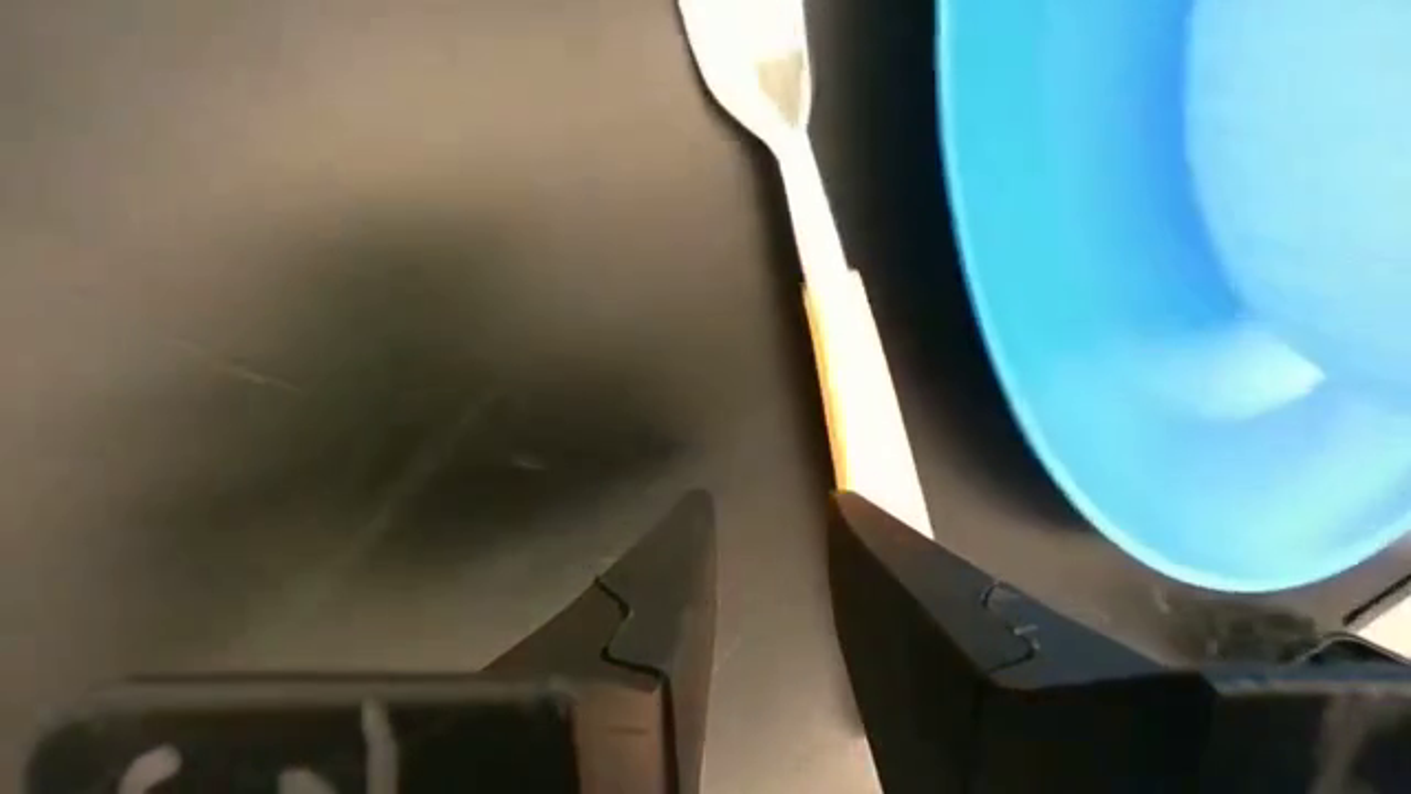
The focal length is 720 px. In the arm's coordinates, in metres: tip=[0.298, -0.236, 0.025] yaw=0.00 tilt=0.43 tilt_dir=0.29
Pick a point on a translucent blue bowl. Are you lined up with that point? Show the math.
Translucent blue bowl: pixel (1178, 131)
Where the gripper would land: (698, 468)
Offset right in the image ≈ 0.118 m
Offset up in the image ≈ 0.067 m
Image right, in the arm's axes = (cos(yaw), sin(yaw)) = (cos(0.00), sin(0.00)) = (1.000, 0.000)
Image up, in the arm's axes = (-sin(yaw), cos(yaw)) = (0.000, 1.000)
Move = offset right × image right + offset up × image up = 0.118 × (1.000, 0.000) + 0.067 × (0.000, 1.000) = (0.118, 0.067) m
Target = tip + move = (0.298, -0.236) + (0.118, 0.067) = (0.416, -0.169) m
Distance to move = √(0.118² + 0.067²) = 0.136 m
Lined up (within 0.02 m)? 0.136 ≥ 0.02, so no
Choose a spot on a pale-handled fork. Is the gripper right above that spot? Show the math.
Pale-handled fork: pixel (752, 43)
Where the gripper would land: (698, 468)
Offset right in the image ≈ 0.010 m
Offset up in the image ≈ 0.076 m
Image right, in the arm's axes = (cos(yaw), sin(yaw)) = (cos(0.00), sin(0.00)) = (1.000, 0.000)
Image up, in the arm's axes = (-sin(yaw), cos(yaw)) = (0.000, 1.000)
Move = offset right × image right + offset up × image up = 0.010 × (1.000, 0.000) + 0.076 × (0.000, 1.000) = (0.010, 0.076) m
Target = tip + move = (0.298, -0.236) + (0.010, 0.076) = (0.308, -0.160) m
Distance to move = √(0.010² + 0.076²) = 0.077 m
Lined up (within 0.02 m)? 0.077 ≥ 0.02, so no
